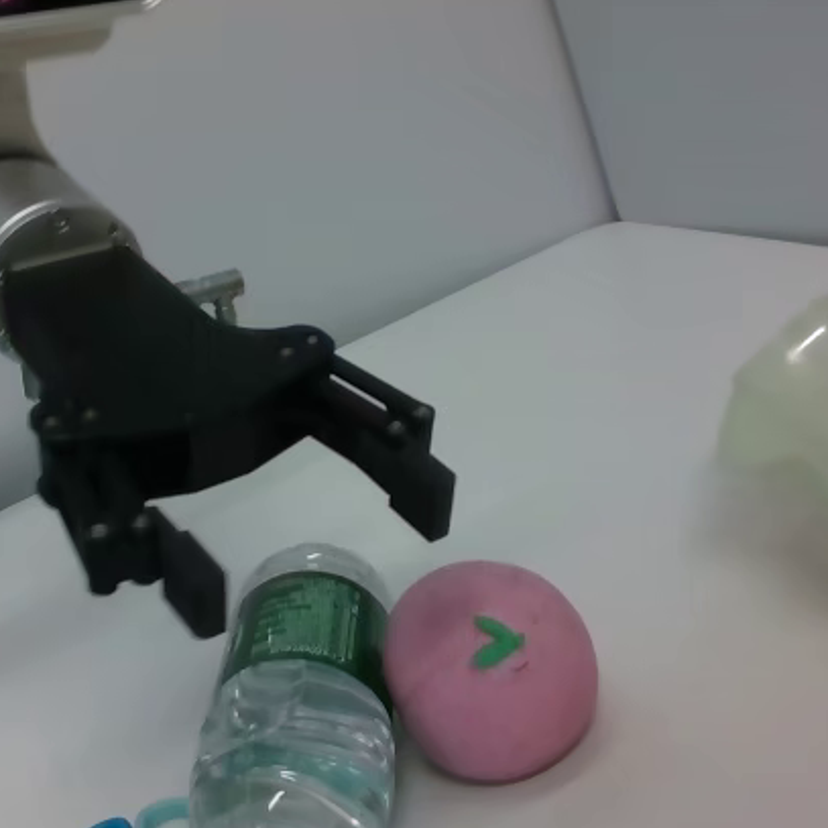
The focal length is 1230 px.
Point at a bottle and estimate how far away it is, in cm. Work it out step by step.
Position in the image: (293, 776)
Opposite edges: (202, 731), (391, 731)
Apparent span = 391 - 202 = 189 px
Actual span ~ 5.7 cm
Distance = focal length * actual span / apparent span = 1230 * 5.7 / 189 = 37.1 cm
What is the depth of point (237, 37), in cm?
79.1
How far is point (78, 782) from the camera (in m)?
0.470
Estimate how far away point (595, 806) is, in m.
0.358
